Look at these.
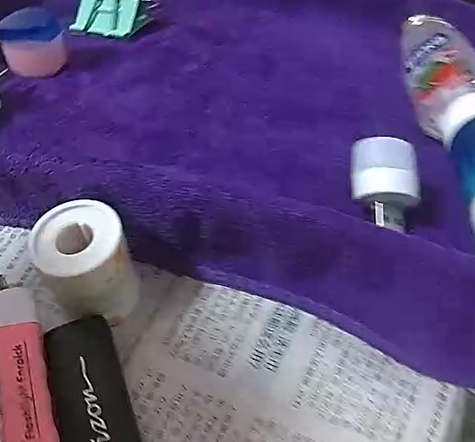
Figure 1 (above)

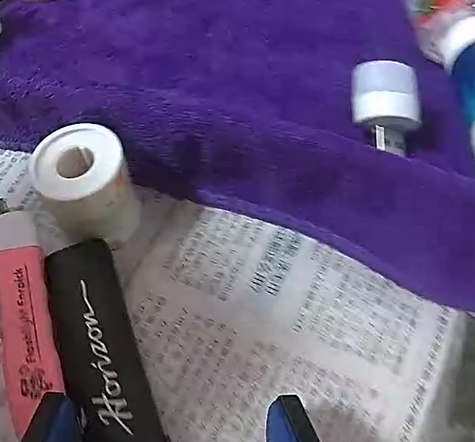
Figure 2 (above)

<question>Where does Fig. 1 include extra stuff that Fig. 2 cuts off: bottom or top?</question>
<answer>Top.</answer>
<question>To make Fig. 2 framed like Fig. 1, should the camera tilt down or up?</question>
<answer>Up.</answer>
